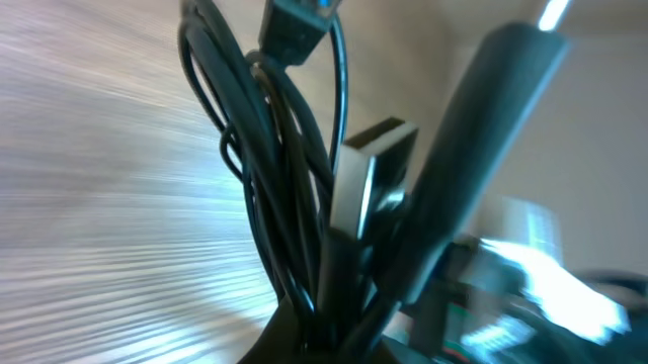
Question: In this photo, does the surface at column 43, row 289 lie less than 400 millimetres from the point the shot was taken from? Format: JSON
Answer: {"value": true}

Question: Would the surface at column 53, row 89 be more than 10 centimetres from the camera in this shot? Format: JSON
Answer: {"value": true}

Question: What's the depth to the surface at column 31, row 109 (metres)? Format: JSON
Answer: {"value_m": 0.223}

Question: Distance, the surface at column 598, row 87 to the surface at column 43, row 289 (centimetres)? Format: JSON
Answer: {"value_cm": 102.7}

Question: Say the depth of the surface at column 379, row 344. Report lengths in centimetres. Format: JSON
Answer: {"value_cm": 6.1}

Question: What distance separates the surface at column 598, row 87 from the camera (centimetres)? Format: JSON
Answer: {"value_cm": 74.8}

